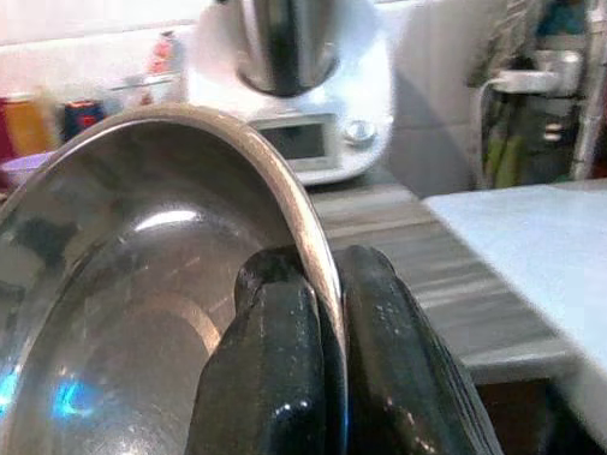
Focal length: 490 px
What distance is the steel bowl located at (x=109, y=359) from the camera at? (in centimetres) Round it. About 16 centimetres.
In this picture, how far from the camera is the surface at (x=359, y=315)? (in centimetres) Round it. About 7 centimetres.
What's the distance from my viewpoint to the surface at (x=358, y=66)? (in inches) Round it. About 27 inches.
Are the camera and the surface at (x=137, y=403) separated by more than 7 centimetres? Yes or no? Yes.
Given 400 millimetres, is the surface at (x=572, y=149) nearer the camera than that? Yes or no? No.
